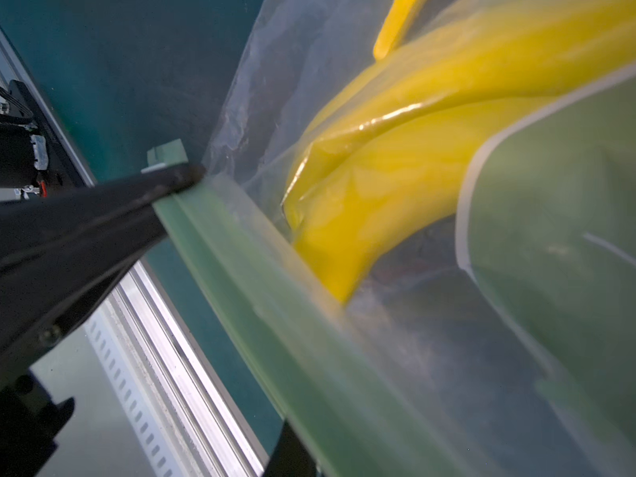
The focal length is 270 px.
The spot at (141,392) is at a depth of 0.251 meters.
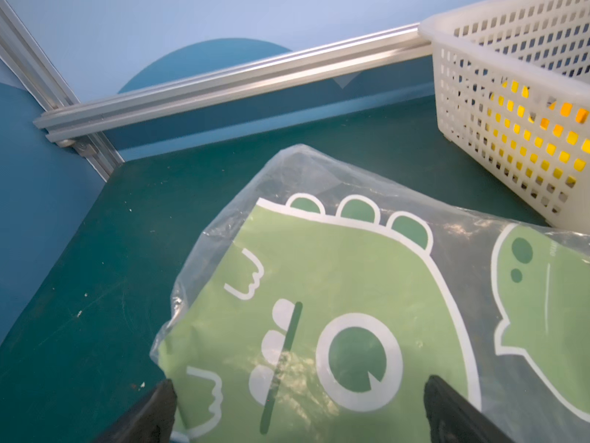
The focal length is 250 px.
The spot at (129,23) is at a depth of 0.336 meters.
